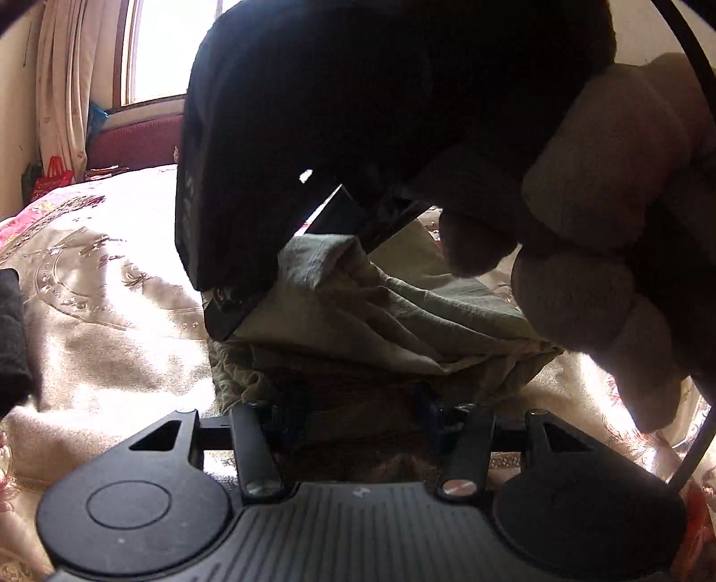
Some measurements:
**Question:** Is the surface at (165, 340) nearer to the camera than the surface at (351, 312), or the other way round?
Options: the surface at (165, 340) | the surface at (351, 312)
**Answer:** the surface at (351, 312)

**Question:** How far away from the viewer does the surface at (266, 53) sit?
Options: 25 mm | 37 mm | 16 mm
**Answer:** 37 mm

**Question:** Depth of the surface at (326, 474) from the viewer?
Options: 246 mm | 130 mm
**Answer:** 130 mm

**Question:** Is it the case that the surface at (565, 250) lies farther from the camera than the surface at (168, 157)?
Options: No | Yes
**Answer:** No

